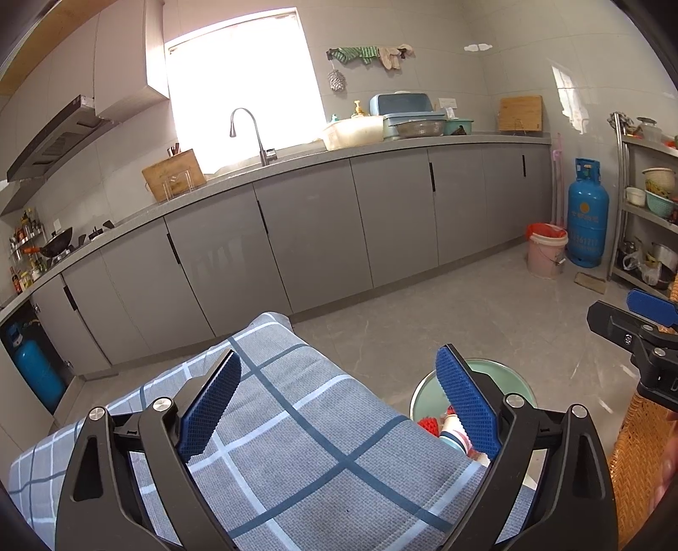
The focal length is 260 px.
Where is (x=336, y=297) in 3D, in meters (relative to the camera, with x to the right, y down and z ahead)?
(0.004, 0.096, 1.308)

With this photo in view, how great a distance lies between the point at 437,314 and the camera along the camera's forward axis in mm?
1158

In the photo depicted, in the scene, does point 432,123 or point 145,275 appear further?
point 432,123

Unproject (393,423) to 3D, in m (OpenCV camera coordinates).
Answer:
(0.064, 0.160, 0.254)

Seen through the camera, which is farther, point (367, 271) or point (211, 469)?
point (367, 271)

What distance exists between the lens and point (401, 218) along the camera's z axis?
1222 mm

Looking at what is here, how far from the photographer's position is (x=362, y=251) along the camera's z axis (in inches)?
48.83

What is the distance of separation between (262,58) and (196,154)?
0.76 meters

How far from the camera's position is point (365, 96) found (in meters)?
1.43

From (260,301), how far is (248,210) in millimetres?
436

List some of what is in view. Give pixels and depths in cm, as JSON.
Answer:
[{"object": "checked blue-grey cloth", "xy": [322, 440], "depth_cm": 25.3}]

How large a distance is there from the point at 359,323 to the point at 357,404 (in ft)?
3.12

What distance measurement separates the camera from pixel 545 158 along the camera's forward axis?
1307 mm

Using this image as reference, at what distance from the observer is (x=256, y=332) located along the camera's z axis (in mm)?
466

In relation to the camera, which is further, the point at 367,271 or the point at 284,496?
the point at 367,271

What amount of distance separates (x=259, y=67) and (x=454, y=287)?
5.827ft

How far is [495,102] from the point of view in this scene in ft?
5.25

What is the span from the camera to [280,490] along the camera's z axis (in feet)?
0.66
